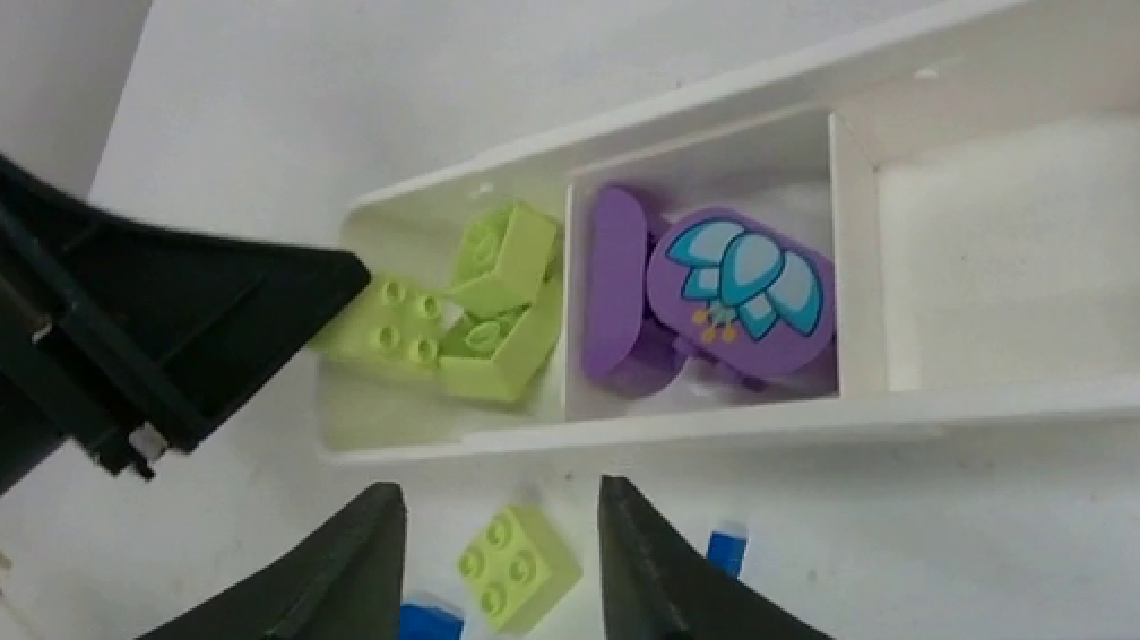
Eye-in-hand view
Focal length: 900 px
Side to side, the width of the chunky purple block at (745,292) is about 4 centimeters.
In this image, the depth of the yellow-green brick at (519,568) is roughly 30 centimeters.
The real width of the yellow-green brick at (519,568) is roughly 4 centimeters.
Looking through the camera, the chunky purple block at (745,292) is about 25 centimeters away.
